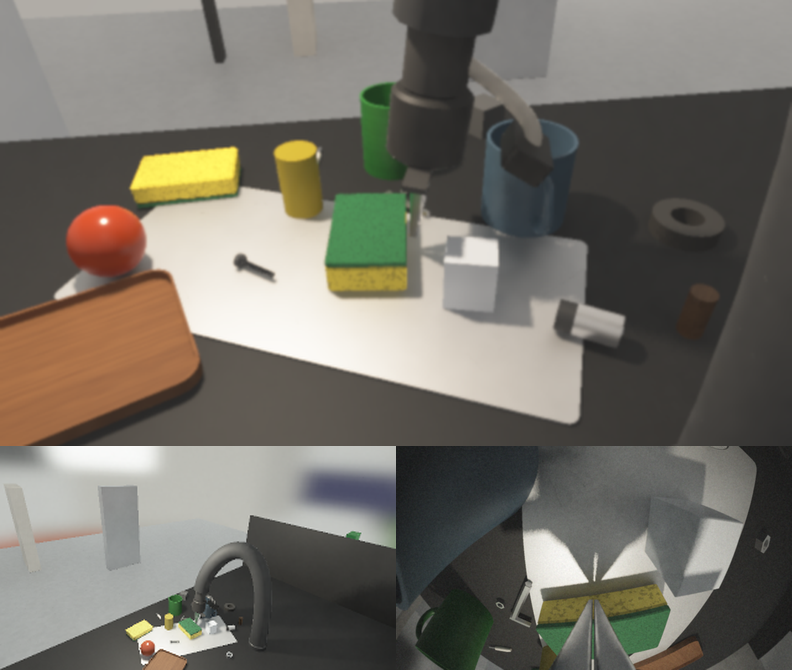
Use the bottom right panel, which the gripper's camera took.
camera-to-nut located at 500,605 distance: 142 millimeters.
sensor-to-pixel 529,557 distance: 113 millimeters.
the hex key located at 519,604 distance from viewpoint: 131 millimeters.
